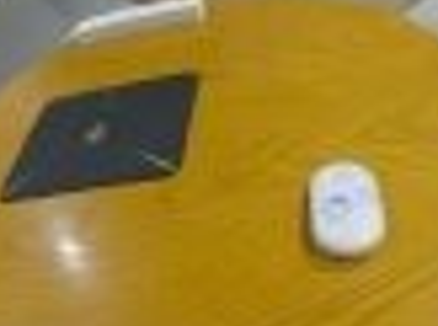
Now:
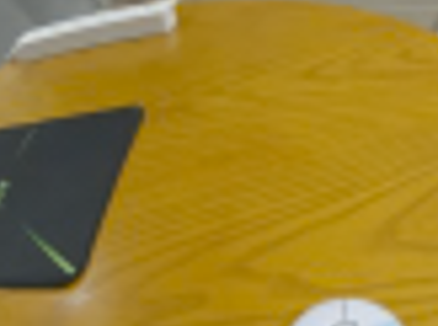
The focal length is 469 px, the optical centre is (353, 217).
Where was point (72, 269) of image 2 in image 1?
[172, 166]
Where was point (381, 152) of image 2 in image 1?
[359, 93]
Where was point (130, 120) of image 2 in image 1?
[191, 80]
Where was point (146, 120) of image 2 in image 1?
[203, 79]
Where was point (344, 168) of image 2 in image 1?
[336, 102]
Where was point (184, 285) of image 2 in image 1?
[247, 166]
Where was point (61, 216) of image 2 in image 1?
[157, 138]
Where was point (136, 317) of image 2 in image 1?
[220, 184]
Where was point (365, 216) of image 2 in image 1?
[350, 127]
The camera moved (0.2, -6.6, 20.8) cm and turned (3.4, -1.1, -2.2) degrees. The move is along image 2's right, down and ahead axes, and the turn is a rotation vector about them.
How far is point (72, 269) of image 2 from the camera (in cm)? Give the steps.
Same point in image 1: (172, 166)
Lens distortion: too large to triangulate
Depth by eye ≈ 25.4 cm
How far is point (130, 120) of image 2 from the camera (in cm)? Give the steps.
Same point in image 1: (191, 80)
Lens distortion: too large to triangulate
Depth by eye ≈ 36.6 cm
